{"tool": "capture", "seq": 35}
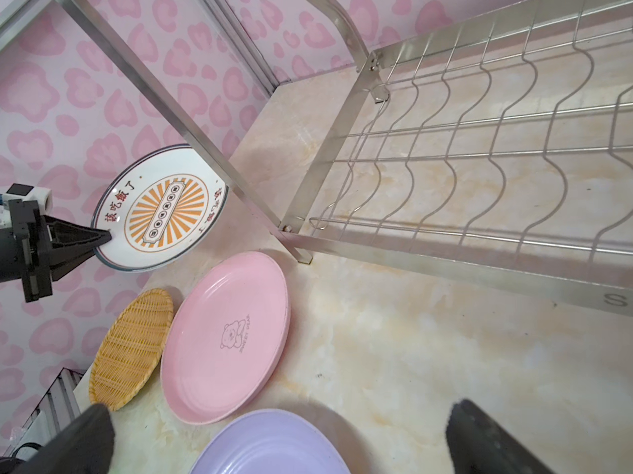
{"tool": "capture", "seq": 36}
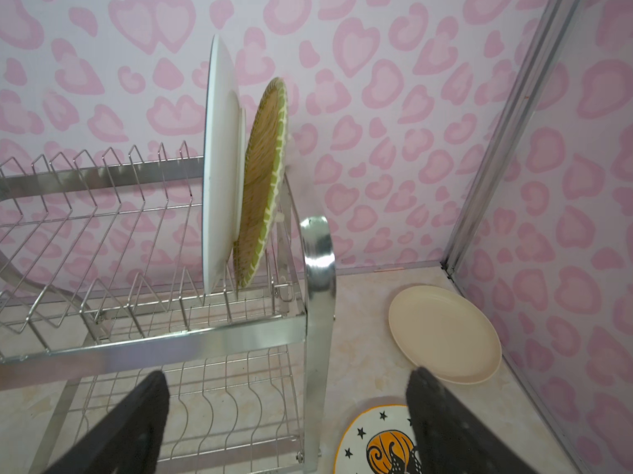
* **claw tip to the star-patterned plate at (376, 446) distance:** 43.8 cm
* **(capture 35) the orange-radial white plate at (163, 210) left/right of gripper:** left
